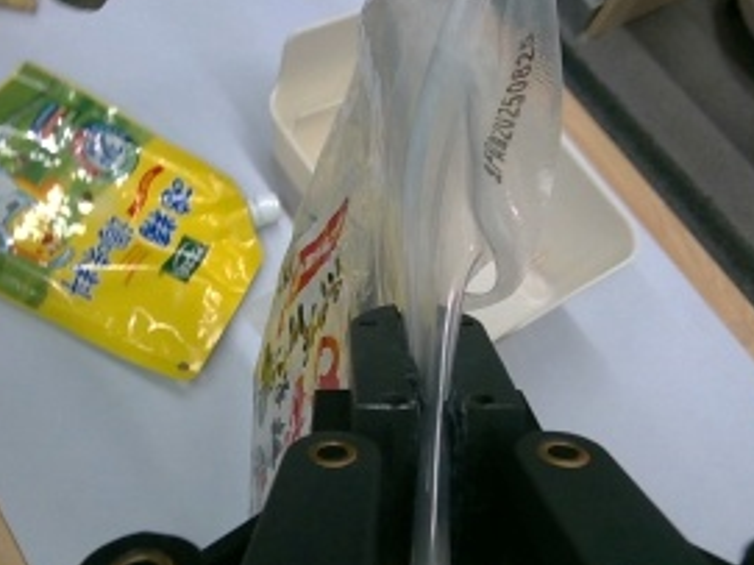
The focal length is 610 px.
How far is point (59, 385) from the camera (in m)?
0.349
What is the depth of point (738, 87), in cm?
162.1
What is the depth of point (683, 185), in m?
1.433
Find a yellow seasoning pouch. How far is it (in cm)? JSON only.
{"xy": [62, 207], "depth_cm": 37.2}
